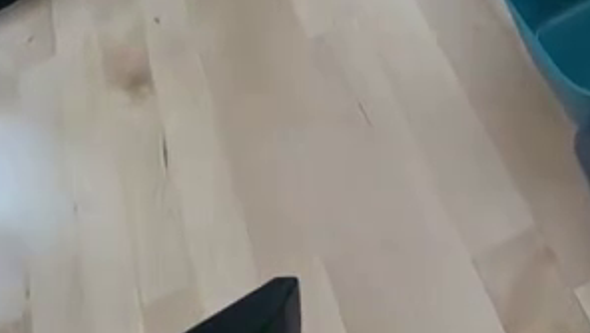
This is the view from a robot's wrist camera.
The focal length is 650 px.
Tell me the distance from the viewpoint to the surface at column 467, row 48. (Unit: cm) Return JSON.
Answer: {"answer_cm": 48.0}
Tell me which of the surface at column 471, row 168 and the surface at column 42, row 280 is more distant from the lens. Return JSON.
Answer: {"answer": "surface at column 42, row 280"}
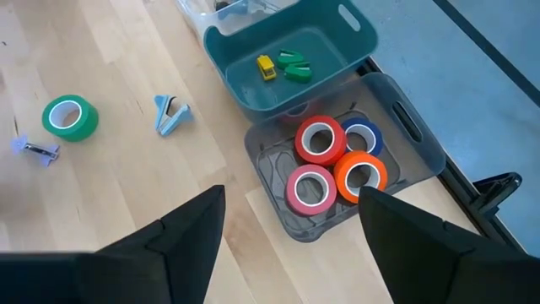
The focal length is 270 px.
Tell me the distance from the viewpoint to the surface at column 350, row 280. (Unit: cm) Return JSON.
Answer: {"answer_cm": 33.4}
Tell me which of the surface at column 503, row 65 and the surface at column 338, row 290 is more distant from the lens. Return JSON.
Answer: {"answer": "surface at column 503, row 65"}
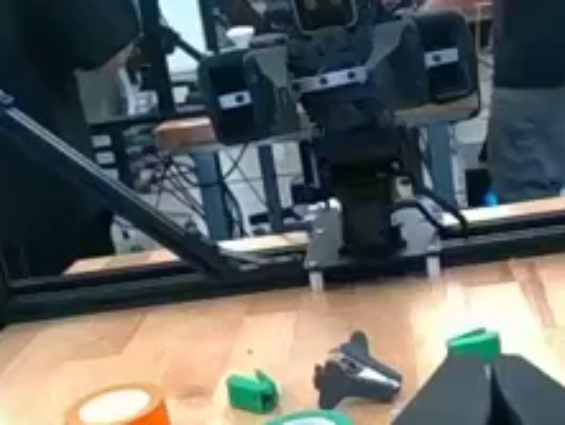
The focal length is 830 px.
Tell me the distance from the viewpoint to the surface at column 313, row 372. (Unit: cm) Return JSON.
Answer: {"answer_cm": 59.4}
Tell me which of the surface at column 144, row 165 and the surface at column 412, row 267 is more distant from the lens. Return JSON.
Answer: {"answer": "surface at column 144, row 165"}
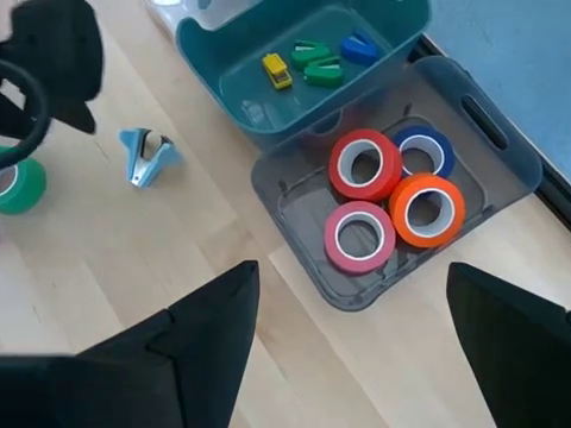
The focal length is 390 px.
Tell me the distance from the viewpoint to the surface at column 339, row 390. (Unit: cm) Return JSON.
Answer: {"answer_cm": 32.7}
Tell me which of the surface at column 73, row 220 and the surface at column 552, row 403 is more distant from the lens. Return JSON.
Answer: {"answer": "surface at column 73, row 220"}
